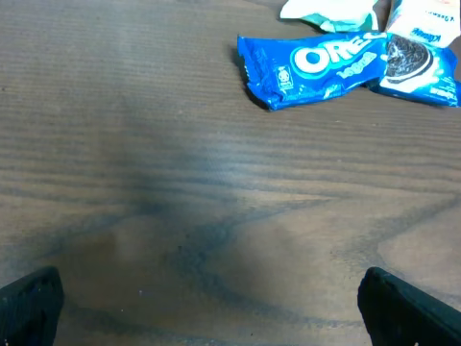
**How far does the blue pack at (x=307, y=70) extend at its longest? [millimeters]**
104

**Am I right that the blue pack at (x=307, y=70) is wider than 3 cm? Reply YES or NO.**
YES

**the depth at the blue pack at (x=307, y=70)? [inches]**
8.5

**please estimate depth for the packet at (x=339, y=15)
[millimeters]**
254

